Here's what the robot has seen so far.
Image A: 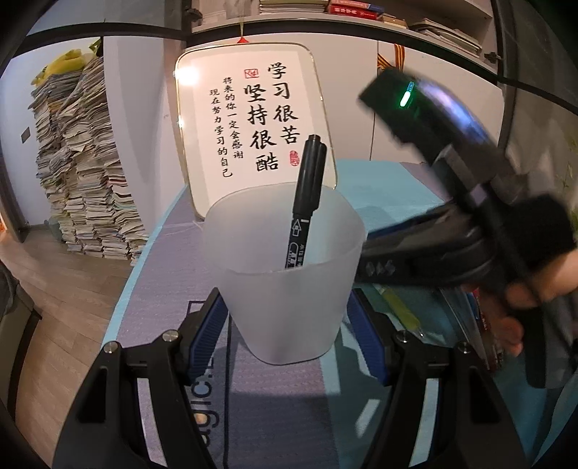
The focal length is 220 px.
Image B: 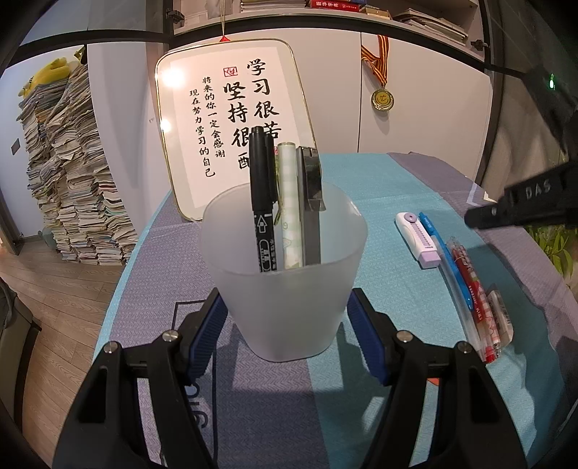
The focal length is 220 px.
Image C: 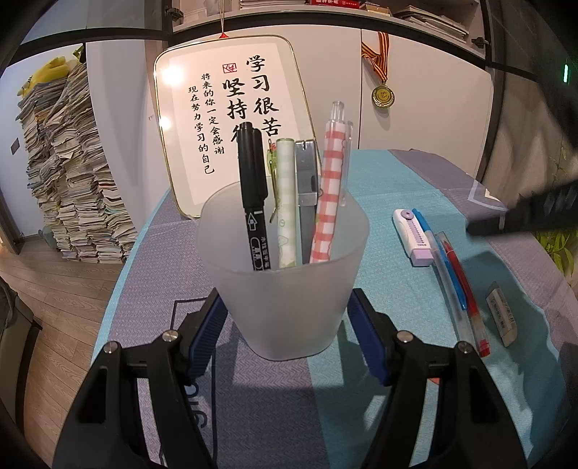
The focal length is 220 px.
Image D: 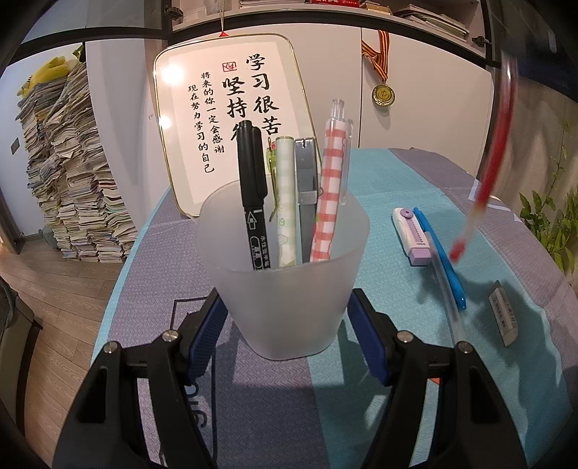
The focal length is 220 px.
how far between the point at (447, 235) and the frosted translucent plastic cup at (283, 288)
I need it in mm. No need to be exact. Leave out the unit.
230

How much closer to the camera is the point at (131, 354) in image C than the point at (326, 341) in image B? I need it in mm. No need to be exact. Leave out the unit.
61

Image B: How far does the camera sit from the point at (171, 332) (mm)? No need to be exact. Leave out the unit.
74

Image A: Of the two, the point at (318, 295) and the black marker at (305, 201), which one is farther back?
black marker at (305, 201)

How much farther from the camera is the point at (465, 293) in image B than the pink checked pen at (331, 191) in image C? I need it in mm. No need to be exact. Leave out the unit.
54

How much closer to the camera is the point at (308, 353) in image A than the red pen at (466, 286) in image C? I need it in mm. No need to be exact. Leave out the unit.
30

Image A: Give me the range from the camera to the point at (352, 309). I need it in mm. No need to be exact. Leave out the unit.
108

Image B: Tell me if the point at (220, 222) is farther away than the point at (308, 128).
no

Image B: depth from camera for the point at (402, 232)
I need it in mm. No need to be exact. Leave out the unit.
216

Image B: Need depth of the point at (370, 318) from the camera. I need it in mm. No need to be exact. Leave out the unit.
88

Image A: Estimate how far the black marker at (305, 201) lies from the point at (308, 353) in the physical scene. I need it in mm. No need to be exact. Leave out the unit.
89

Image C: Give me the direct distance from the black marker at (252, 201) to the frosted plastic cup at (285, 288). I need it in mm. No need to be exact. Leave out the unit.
47

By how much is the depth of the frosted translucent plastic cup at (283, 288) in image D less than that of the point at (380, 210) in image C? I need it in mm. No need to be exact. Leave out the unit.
178

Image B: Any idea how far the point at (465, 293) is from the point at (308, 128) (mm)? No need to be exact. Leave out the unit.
269

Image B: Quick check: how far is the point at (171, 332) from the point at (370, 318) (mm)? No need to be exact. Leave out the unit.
84

